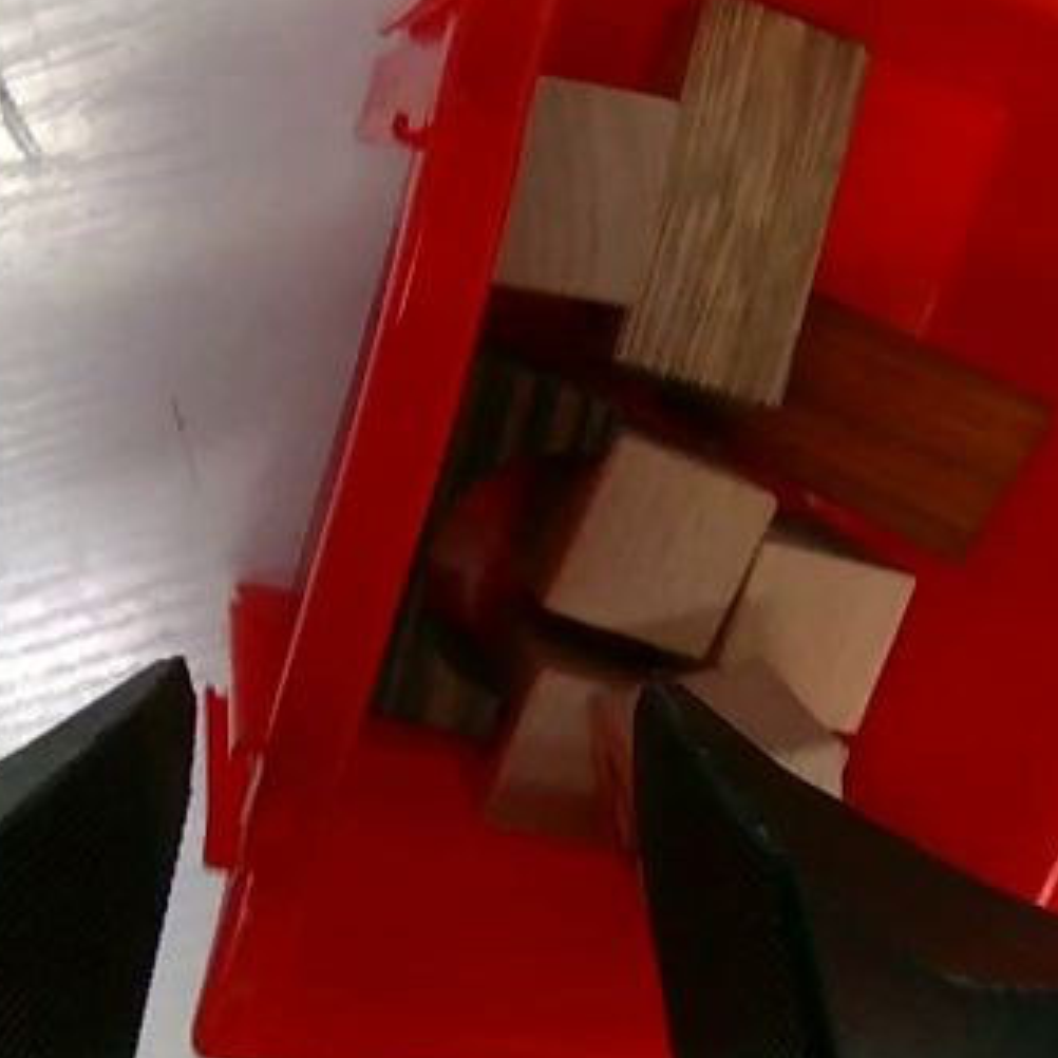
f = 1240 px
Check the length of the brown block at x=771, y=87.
About 57 millimeters.
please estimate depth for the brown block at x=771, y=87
About 189 millimeters.
